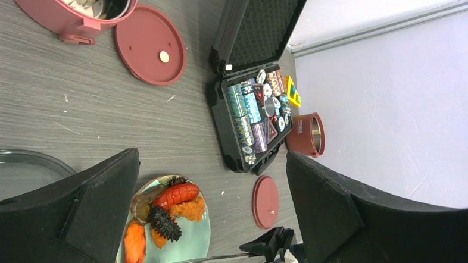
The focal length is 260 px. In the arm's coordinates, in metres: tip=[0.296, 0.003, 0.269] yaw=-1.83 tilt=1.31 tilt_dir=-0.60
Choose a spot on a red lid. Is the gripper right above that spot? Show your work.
Red lid: pixel (146, 34)
Where the gripper would land: (46, 172)
Gap right in the image ≈ 0.115 m
Gap up in the image ≈ 0.245 m
Image right, in the arm's axes = (cos(yaw), sin(yaw)) = (cos(-1.83), sin(-1.83)) = (-0.256, -0.967)
Image up, in the arm's axes = (-sin(yaw), cos(yaw)) = (0.967, -0.256)
Move = gap right · image right + gap up · image up = 0.115 · (-0.256, -0.967) + 0.245 · (0.967, -0.256) = (0.207, -0.174) m
Goal = tip + move = (0.296, 0.003) + (0.207, -0.174) = (0.503, -0.171) m
Length of the move = √(0.207² + (-0.174)²) = 0.270 m
Lined up (within 0.02 m)? 0.270 ≥ 0.02, so no
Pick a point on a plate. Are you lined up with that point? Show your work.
Plate: pixel (189, 248)
Where the gripper would land: (46, 172)
Gap right in the image ≈ 0.248 m
Gap up in the image ≈ -0.119 m
Image right, in the arm's axes = (cos(yaw), sin(yaw)) = (cos(-1.83), sin(-1.83)) = (-0.256, -0.967)
Image up, in the arm's axes = (-sin(yaw), cos(yaw)) = (0.967, -0.256)
Move = gap right · image right + gap up · image up = 0.248 · (-0.256, -0.967) + (-0.119) · (0.967, -0.256) = (-0.179, -0.209) m
Goal = tip + move = (0.296, 0.003) + (-0.179, -0.209) = (0.117, -0.206) m
Length of the move = √((-0.179)² + (-0.209)²) = 0.275 m
Lined up (within 0.02 m)? 0.275 ≥ 0.02, so no
